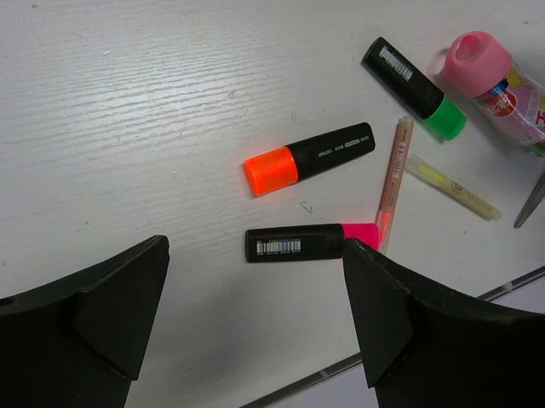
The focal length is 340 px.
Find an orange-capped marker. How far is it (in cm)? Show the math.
Location: (288, 165)
Edges: (304, 140), (316, 173)
Size in pixels = sqrt((316 - 304)^2 + (173 - 140)^2) = 35 px
Actual size ≈ 2.6 cm
Depth = focal length * actual size / size in pixels = 340 * 2.6 / 35 = 25.3 cm
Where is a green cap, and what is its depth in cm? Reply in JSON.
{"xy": [447, 121], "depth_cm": 27.7}
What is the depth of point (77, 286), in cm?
8.9
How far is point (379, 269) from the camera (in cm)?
10.2
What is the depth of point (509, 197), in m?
0.327
